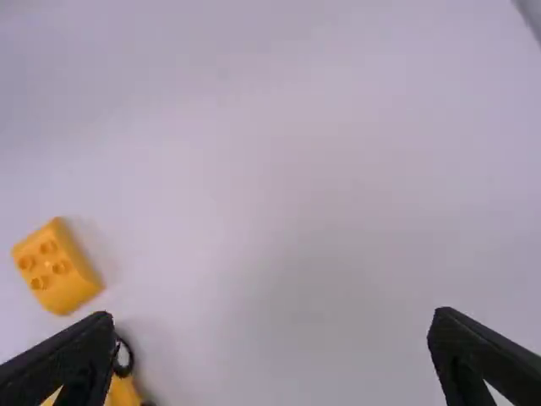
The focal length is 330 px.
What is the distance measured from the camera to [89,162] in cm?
24.8

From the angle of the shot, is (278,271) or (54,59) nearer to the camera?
(278,271)

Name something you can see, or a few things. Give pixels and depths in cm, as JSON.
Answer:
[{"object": "small block", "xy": [58, 266], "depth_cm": 21.6}]

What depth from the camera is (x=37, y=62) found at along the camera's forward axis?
262 mm

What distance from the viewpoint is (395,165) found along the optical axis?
24.5 cm

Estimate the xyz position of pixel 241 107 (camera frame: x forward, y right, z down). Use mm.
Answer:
(253, -23, -76)

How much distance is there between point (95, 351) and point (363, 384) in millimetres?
193

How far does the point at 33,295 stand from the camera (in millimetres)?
234

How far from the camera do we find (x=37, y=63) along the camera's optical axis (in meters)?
0.262

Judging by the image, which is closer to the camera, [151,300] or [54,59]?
[151,300]

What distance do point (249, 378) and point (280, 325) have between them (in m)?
0.041

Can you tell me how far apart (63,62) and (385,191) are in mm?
271

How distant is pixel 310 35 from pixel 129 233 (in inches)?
8.12

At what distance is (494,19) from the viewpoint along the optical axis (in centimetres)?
26.3

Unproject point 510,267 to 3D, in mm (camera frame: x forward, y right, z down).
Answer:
(233, 169, 43)

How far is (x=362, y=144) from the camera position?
247 millimetres

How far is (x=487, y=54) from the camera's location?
0.847 feet
